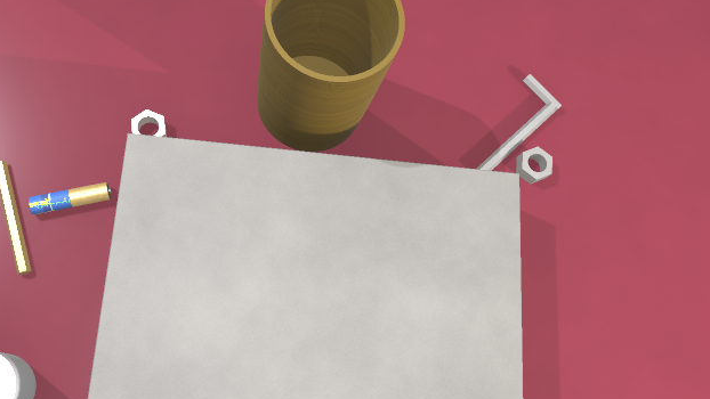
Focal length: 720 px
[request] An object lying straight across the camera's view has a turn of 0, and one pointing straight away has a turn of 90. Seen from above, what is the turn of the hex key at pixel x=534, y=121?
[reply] 43 deg
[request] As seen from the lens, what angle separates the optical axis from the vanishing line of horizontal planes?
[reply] 72 deg
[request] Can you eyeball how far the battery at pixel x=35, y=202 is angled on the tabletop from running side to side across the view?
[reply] 15 deg
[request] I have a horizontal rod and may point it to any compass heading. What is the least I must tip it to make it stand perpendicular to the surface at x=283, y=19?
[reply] 0 deg
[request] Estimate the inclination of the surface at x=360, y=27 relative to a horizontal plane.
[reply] 89 deg
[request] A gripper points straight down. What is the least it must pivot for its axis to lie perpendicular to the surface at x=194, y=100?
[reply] 0 deg
